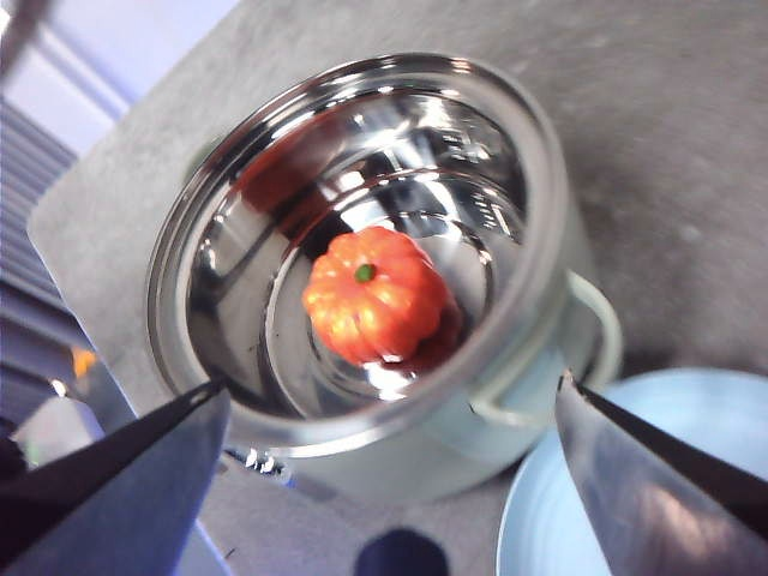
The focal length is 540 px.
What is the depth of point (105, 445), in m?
0.092
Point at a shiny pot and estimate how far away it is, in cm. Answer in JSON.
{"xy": [276, 184], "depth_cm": 36.4}
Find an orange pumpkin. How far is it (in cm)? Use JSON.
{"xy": [372, 294], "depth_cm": 28.9}
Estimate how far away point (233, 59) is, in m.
0.662
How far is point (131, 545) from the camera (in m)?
0.086
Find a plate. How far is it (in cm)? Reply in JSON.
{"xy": [553, 519], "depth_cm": 29.7}
